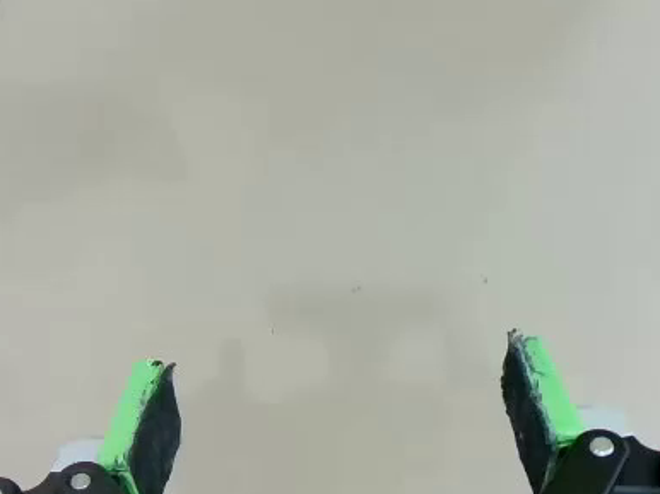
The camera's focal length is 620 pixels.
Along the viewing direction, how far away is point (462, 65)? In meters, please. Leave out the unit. 0.288
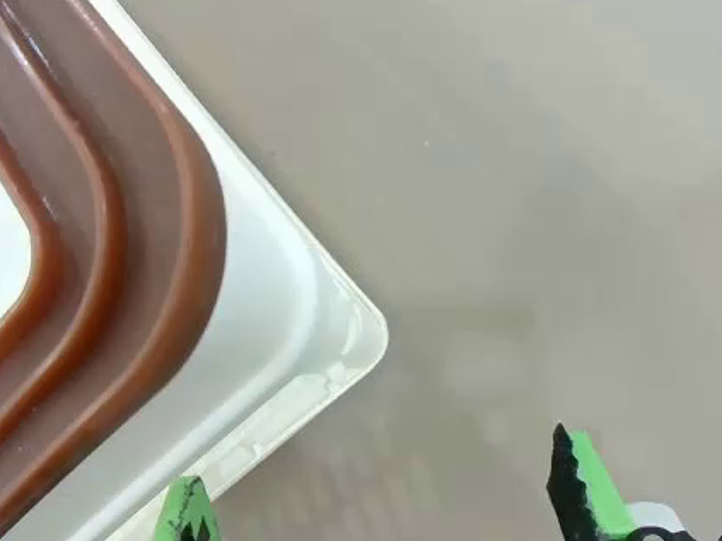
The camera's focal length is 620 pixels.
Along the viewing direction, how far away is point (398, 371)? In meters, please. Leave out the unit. 0.247
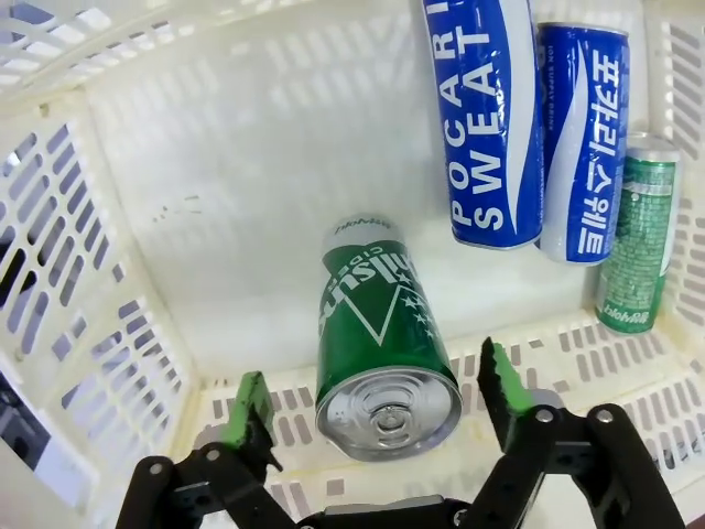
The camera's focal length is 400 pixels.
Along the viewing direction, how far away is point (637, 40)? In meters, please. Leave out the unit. 0.177
